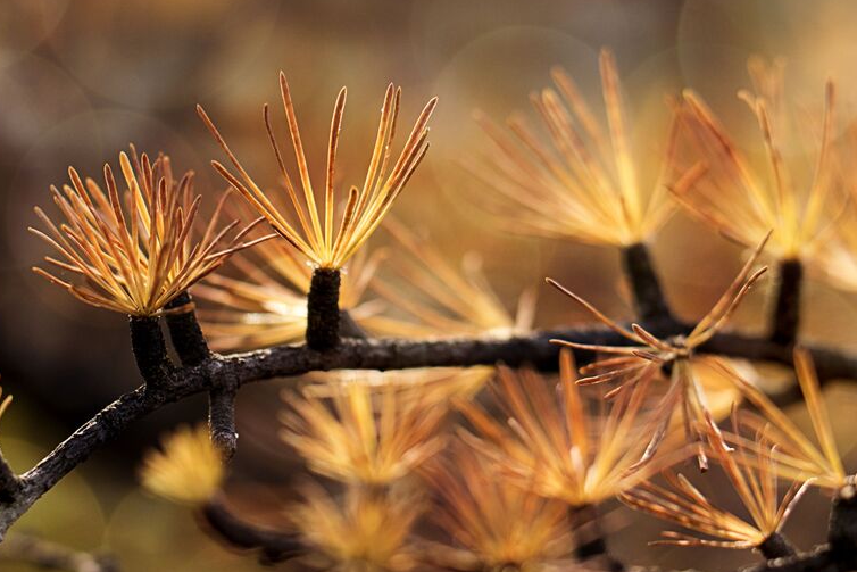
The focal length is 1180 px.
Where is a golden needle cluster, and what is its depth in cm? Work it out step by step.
Location: (136, 238)
Endpoints: (41, 238), (269, 235)
Size in the image = sqrt((269 - 41)^2 + (238 - 235)^2) = 228 px
True size: about 2.6 cm
Distance = focal length * true size / size in the image = 1180 * 2.6 / 228 = 13.5 cm
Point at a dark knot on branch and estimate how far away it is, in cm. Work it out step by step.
Location: (646, 287)
Endpoints: (631, 245), (659, 326)
Size in the image = sqrt((659 - 631)^2 + (326 - 245)^2) = 86 px
True size: about 1.3 cm
Distance = focal length * true size / size in the image = 1180 * 1.3 / 86 = 17.8 cm
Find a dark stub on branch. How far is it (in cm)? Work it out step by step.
Location: (249, 533)
Endpoints: (201, 513), (297, 554)
Size in the image = sqrt((297 - 201)^2 + (554 - 513)^2) = 104 px
True size: about 1.7 cm
Distance = focal length * true size / size in the image = 1180 * 1.7 / 104 = 19.3 cm
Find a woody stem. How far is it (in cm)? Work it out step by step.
Location: (787, 303)
Endpoints: (783, 345), (791, 259)
Size in the image = sqrt((791 - 783)^2 + (345 - 259)^2) = 86 px
True size: about 1.3 cm
Distance = focal length * true size / size in the image = 1180 * 1.3 / 86 = 17.8 cm
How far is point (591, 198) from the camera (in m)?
0.190
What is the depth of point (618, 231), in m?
0.188
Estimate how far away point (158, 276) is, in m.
0.134
